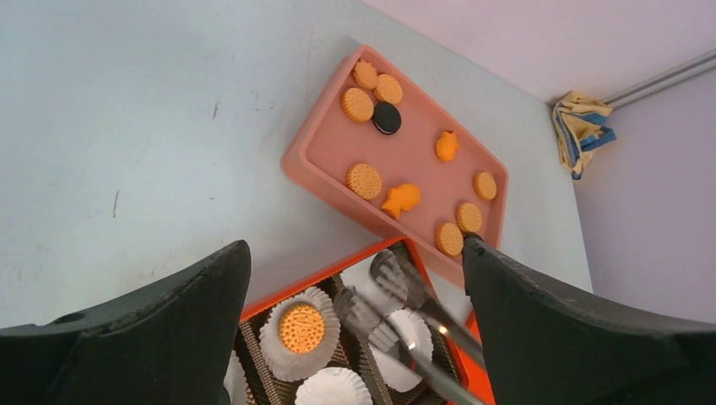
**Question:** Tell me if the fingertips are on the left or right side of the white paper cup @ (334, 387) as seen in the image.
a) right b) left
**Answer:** a

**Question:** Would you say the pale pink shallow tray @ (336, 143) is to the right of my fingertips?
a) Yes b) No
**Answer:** b

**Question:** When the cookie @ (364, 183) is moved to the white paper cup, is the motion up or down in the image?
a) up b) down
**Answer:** b

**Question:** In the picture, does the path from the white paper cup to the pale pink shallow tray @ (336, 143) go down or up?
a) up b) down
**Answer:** a

